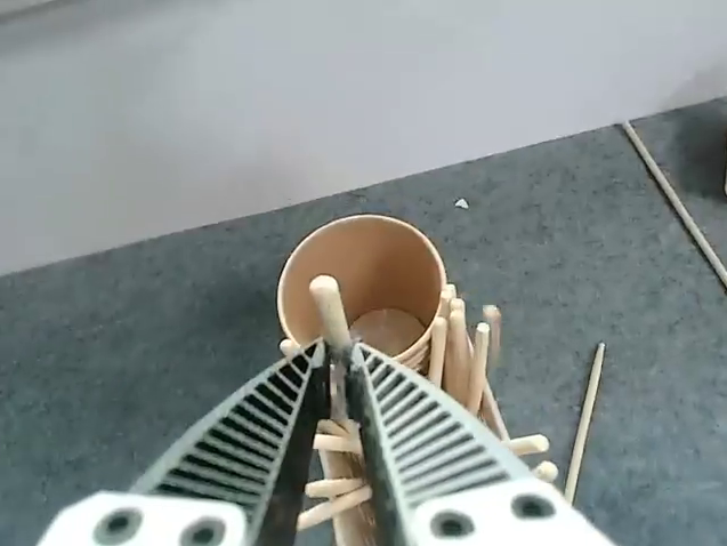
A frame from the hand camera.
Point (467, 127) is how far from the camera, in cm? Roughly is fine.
Roughly 45 centimeters from the viewpoint.

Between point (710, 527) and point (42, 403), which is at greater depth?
Point (42, 403), by depth.

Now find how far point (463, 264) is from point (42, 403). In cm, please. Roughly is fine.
It comes to 37 centimeters.

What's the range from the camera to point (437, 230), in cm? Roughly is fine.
It's 45 centimeters away.

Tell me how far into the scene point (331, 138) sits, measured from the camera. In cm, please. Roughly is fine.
Depth: 43 centimeters.

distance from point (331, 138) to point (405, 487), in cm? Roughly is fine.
Around 38 centimeters, point to point.

